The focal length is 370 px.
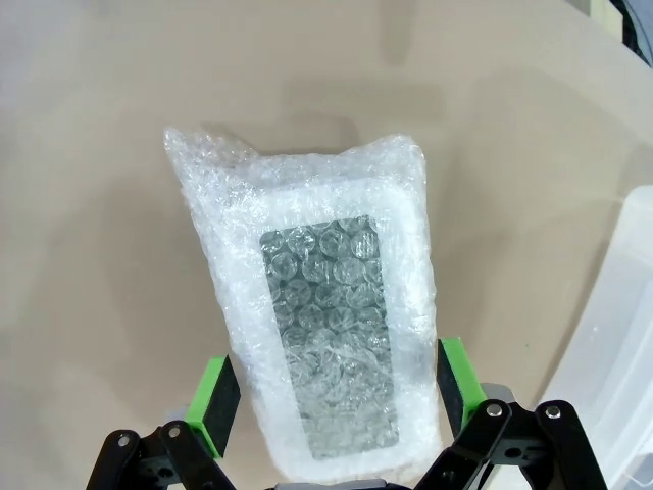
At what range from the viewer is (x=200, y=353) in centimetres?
18.7

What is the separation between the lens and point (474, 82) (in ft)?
0.548

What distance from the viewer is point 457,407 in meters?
0.107

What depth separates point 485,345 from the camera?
0.207 metres

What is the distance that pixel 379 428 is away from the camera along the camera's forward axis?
0.147 m

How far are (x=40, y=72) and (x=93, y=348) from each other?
6.26 inches

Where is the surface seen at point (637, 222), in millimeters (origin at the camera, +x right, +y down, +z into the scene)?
(192, -18, 174)

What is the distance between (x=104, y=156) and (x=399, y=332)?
0.521ft

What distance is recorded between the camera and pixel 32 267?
0.538 ft

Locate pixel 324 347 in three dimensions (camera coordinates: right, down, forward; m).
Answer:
(-0.002, 0.035, 0.133)

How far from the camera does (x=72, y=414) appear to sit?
0.190 m

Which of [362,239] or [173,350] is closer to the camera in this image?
[362,239]

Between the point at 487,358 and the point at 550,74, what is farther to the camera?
the point at 487,358

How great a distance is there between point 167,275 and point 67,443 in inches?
6.73

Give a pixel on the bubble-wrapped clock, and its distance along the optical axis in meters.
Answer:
[315,306], 0.129 meters

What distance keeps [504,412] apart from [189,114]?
0.172m

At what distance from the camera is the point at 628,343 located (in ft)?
0.512

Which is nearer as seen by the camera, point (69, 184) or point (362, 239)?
point (362, 239)
